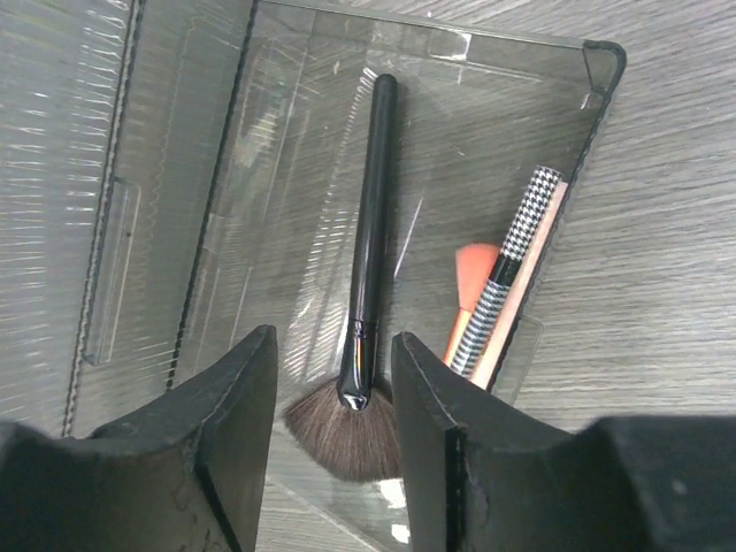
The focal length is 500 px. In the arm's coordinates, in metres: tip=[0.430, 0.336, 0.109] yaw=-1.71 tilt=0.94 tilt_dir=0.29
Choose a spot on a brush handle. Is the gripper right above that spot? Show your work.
Brush handle: at (357, 374)
Spot straight below the gripper: (433, 312)
Offset right in the image: about -0.031 m
Offset up in the image: about -0.029 m
Image right, in the arm's axes = (cos(yaw), sin(yaw)) = (cos(-1.71), sin(-1.71)) = (-0.139, -0.990)
Image up, in the arm's axes = (-sin(yaw), cos(yaw)) = (0.990, -0.139)
Move = offset right * image right + offset up * image up = -0.031 * (-0.139, -0.990) + (-0.029) * (0.990, -0.139) = (-0.024, 0.035) m
New position = tip + move = (0.430, 0.336) + (-0.024, 0.035) = (0.406, 0.371) m
Length of the move = sqrt((-0.024)^2 + 0.035^2) = 0.042 m
Lined up (within 0.02 m)? 0.042 >= 0.02, so no
